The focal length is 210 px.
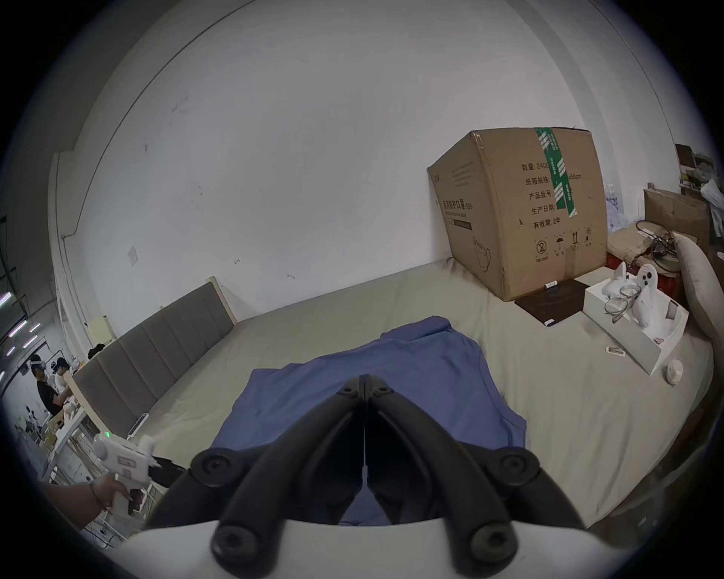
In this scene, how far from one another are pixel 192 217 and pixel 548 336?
191.0cm

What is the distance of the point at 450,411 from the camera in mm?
322

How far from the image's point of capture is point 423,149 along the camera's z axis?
3.066ft

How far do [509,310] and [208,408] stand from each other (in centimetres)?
97.6

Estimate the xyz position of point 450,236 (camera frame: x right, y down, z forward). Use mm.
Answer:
(460, -279, 1034)

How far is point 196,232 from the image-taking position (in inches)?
46.78

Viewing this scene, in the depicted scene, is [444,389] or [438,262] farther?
[438,262]

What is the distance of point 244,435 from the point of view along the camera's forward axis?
15.20 inches

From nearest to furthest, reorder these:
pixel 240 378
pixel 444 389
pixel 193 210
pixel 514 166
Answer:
pixel 444 389 → pixel 514 166 → pixel 240 378 → pixel 193 210

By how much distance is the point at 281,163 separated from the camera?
3.318 ft

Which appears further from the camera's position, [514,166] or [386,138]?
[386,138]

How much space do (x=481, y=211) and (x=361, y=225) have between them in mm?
672

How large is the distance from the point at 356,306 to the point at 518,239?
0.67m

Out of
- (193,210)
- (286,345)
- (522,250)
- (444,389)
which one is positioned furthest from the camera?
(193,210)

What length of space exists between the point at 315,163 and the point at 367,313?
841mm

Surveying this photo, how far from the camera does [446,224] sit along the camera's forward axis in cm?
101.6

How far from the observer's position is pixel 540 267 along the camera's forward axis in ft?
1.64

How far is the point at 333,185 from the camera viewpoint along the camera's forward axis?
41.11 inches

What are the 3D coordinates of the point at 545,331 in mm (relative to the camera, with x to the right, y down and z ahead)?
(435, 98, 378)

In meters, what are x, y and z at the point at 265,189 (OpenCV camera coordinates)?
(-0.559, -0.582, 1.070)

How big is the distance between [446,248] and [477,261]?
0.40 m

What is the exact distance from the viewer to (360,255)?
117.2cm

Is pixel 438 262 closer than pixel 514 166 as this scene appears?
No
